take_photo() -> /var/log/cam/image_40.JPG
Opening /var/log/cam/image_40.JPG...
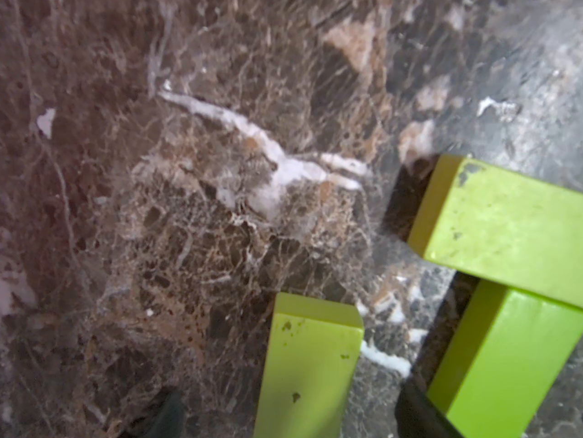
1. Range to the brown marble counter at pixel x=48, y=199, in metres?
~0.107 m
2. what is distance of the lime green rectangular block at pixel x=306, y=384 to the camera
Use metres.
~0.102 m
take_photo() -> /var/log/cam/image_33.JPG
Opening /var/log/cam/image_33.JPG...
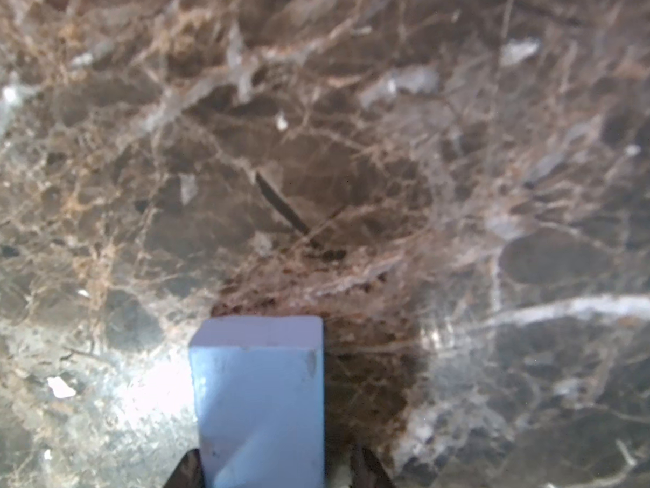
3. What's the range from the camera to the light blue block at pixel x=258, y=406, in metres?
~0.075 m
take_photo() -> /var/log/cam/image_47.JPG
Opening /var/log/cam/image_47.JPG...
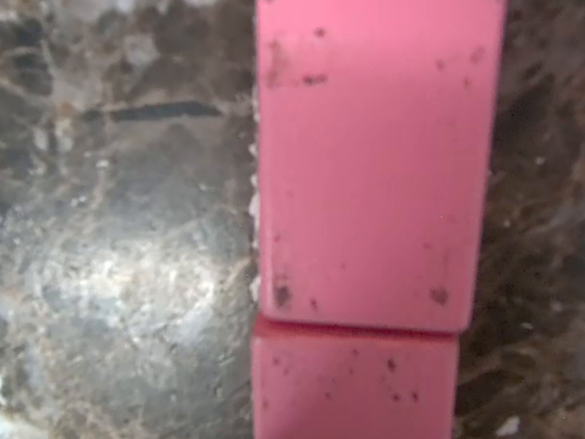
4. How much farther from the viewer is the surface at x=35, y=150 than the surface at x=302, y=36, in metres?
~0.027 m
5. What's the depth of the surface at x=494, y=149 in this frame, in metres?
~0.076 m
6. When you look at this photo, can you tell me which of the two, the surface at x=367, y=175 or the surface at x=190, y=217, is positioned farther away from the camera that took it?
the surface at x=190, y=217
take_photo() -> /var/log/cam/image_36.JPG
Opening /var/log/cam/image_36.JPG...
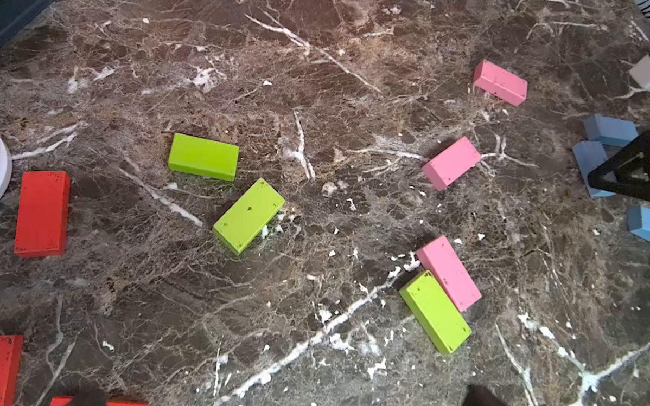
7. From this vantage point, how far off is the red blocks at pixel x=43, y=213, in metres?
~0.250 m
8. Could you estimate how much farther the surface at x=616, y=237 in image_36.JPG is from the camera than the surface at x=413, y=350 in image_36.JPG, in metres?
~0.122 m
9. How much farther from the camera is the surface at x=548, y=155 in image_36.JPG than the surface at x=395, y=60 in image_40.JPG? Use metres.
0.368 m
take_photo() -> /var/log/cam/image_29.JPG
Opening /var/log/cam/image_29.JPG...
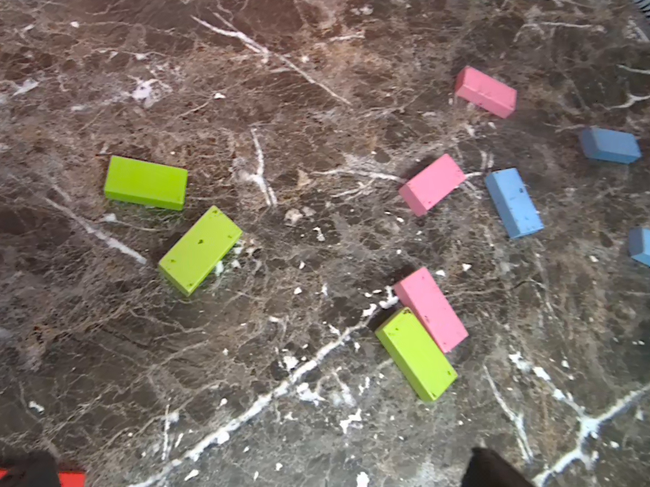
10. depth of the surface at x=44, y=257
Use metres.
~0.265 m
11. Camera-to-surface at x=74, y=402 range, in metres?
~0.247 m
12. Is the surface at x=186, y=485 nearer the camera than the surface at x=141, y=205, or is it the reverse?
the surface at x=186, y=485
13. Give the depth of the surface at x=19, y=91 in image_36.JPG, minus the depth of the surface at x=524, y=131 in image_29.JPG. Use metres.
-0.204 m
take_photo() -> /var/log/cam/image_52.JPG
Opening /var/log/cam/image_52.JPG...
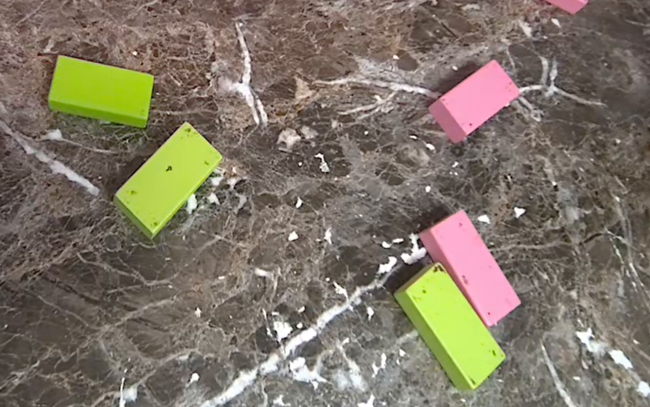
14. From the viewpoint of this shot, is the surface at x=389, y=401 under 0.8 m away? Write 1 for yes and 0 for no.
1
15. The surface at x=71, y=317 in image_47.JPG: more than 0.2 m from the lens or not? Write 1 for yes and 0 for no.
0
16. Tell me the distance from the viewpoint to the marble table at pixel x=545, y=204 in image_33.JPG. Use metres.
~0.081 m
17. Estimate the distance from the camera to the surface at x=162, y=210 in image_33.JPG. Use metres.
~0.079 m
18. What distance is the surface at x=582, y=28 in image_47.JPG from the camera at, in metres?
~0.068 m
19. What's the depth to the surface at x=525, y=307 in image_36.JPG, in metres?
~0.379 m
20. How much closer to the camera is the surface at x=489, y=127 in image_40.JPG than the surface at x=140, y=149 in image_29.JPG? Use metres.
0.221 m
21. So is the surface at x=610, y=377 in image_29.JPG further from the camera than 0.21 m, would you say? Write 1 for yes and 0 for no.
1
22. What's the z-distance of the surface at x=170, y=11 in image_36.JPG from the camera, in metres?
~0.365 m
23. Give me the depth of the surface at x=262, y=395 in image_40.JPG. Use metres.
~0.104 m
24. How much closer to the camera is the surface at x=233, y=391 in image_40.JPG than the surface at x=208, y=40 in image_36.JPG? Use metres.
0.247 m
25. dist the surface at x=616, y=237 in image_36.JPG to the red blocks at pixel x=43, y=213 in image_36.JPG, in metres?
~0.570 m
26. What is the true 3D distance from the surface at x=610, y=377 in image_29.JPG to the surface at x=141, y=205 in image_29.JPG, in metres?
~0.427 m
